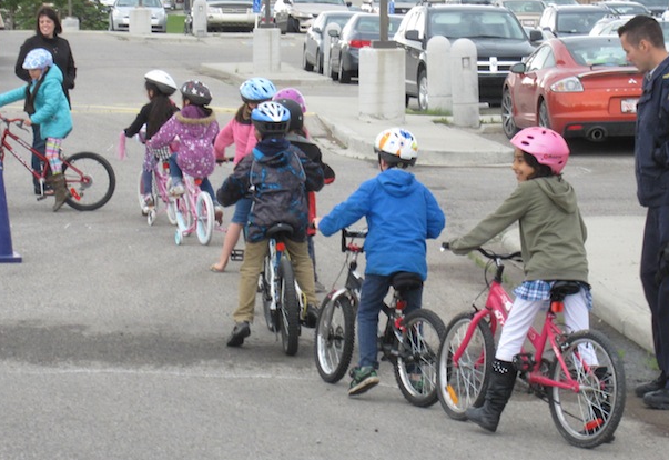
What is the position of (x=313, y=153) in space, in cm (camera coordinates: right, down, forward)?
(-14, -50, 939)

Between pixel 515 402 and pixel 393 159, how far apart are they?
1459 mm

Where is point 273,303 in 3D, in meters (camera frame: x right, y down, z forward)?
(-0.37, 0.45, 8.74)

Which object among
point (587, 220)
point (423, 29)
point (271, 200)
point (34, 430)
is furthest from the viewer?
point (423, 29)

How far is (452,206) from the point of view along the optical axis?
14.3 metres

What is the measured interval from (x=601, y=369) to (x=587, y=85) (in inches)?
449

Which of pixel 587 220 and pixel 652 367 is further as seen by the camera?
pixel 587 220

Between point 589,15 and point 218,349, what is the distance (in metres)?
22.4

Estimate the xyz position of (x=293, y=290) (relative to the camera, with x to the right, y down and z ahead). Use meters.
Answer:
(-0.24, 0.35, 8.34)

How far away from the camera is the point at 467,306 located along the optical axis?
10.1 m

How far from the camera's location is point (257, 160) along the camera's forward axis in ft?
28.0

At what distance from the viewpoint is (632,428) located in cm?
729

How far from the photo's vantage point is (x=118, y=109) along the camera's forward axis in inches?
887

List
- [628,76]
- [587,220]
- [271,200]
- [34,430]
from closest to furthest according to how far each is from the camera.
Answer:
[34,430], [271,200], [587,220], [628,76]

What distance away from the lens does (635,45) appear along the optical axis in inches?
300

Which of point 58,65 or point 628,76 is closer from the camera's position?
point 58,65

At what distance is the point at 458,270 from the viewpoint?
11.4 meters

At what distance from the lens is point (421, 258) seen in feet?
24.8

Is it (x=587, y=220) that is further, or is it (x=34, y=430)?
(x=587, y=220)

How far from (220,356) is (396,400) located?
50.6 inches

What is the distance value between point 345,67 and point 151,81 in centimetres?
1746

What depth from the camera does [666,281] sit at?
761 cm

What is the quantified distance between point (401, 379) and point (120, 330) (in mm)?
2238
